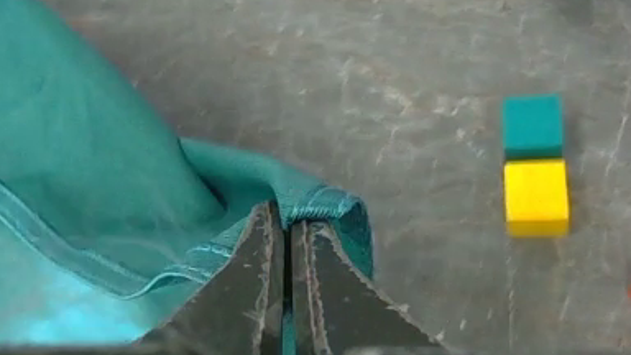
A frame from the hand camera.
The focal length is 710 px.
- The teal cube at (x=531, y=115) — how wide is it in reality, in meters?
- 0.025 meters.
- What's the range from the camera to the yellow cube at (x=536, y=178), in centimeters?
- 29.9 centimeters.
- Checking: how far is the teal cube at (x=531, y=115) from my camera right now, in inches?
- 12.3 inches.
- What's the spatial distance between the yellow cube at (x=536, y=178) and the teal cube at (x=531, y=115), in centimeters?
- 2.9 centimeters.
